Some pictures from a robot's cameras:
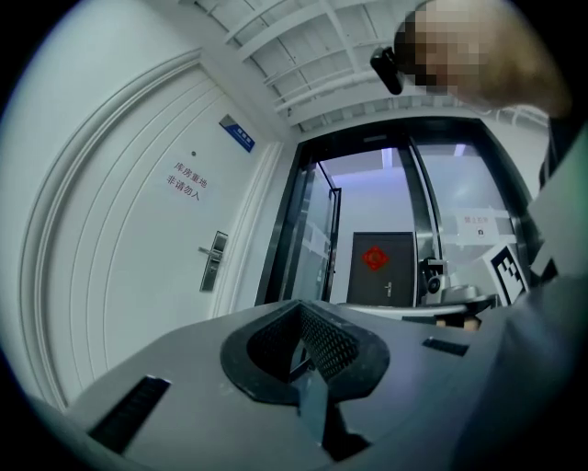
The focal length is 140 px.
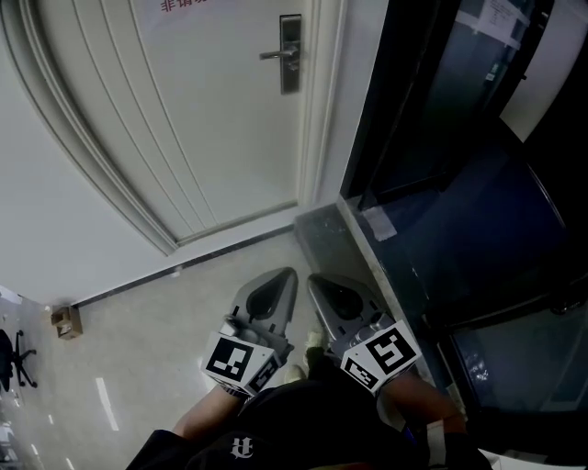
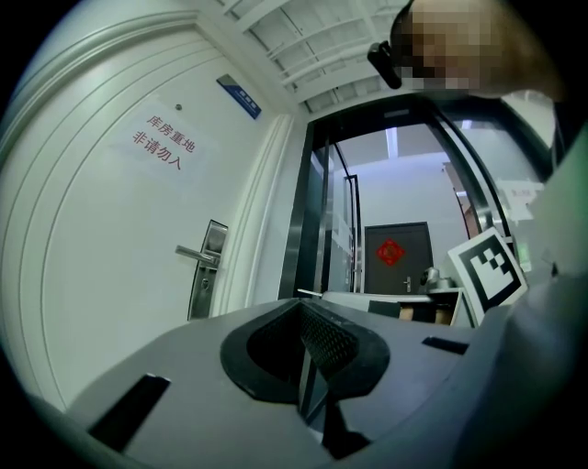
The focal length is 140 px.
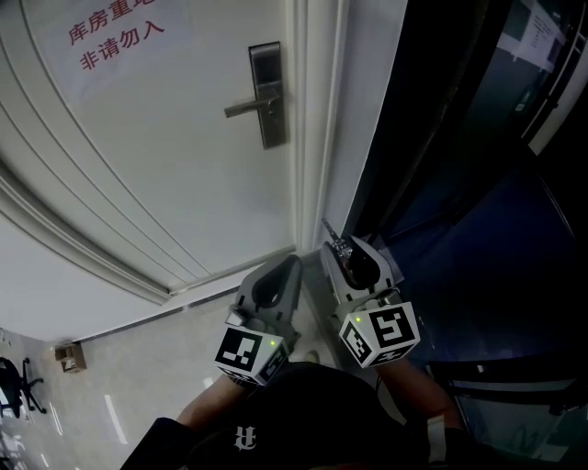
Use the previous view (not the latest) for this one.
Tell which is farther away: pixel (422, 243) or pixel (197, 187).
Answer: pixel (422, 243)
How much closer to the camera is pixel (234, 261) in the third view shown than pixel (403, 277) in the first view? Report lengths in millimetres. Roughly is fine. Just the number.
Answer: 2014
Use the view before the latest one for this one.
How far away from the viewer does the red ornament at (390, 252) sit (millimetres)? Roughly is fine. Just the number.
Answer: 2619
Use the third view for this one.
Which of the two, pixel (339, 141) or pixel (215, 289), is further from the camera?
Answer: pixel (339, 141)
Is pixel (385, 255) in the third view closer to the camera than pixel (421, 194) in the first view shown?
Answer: No
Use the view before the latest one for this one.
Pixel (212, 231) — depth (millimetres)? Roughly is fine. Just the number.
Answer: 411
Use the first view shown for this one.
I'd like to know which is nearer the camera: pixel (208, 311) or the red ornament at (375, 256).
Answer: pixel (208, 311)
